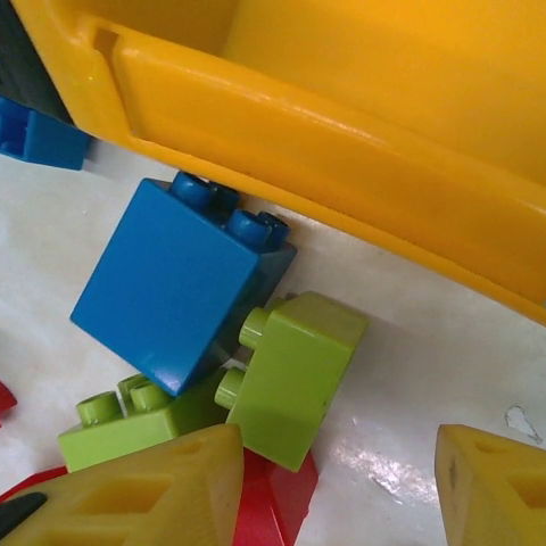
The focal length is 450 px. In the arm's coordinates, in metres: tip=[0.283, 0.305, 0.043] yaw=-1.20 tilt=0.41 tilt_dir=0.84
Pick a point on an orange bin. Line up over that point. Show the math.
Orange bin: at (348, 148)
Spot straight below the gripper: (361, 393)
Offset right in the picture: about 0.004 m
Offset up in the picture: about 0.058 m
Picture right, in the arm's axes = (cos(yaw), sin(yaw)) = (cos(-1.20), sin(-1.20)) = (0.362, -0.932)
Picture up, in the arm's axes = (-sin(yaw), cos(yaw)) = (0.932, 0.362)
Move = offset right * picture right + offset up * picture up = 0.004 * (0.362, -0.932) + 0.058 * (0.932, 0.362) = (0.056, 0.017) m
Goal = tip + move = (0.283, 0.305) + (0.056, 0.017) = (0.339, 0.322) m
Distance to move = sqrt(0.056^2 + 0.017^2) = 0.059 m
Lined up to begin with (within 0.02 m)? 0.059 >= 0.02, so no
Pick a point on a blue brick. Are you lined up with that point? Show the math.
Blue brick: at (178, 284)
Spot straight below the gripper: (361, 393)
Offset right in the picture: about -0.035 m
Offset up in the picture: about 0.033 m
Picture right, in the arm's axes = (cos(yaw), sin(yaw)) = (cos(-1.20), sin(-1.20)) = (0.362, -0.932)
Picture up, in the arm's axes = (-sin(yaw), cos(yaw)) = (0.932, 0.362)
Move = offset right * picture right + offset up * picture up = -0.035 * (0.362, -0.932) + 0.033 * (0.932, 0.362) = (0.018, 0.045) m
Goal = tip + move = (0.283, 0.305) + (0.018, 0.045) = (0.301, 0.350) m
Distance to move = sqrt(0.018^2 + 0.045^2) = 0.048 m
Lined up (within 0.02 m)? 0.048 >= 0.02, so no
